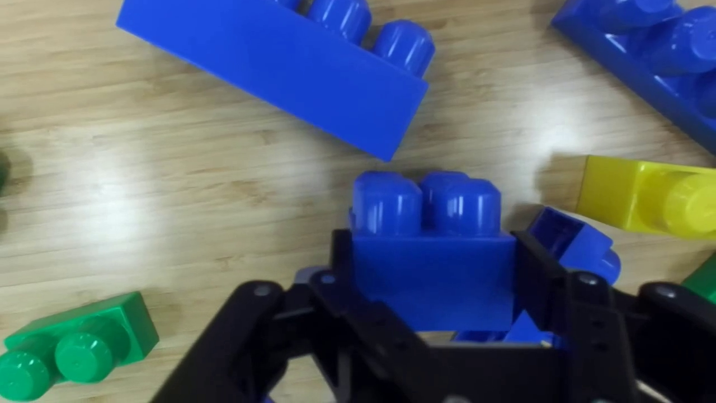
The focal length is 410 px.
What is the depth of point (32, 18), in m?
0.189
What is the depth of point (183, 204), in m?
0.208
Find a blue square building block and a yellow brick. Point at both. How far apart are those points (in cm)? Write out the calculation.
Blue square building block: pixel (433, 251), depth ≈ 14.8 cm
Yellow brick: pixel (645, 196), depth ≈ 17.6 cm
Offset across the image ≈ 9.8 cm
Depth offset = 17.6 - 14.8 = 2.8 cm
Total distance = √(offset across the image² + depth offset²) = √(9.8² + 2.8²) = 10.2 cm
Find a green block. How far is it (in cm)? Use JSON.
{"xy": [95, 337], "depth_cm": 18.4}
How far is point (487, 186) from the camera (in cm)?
15.6
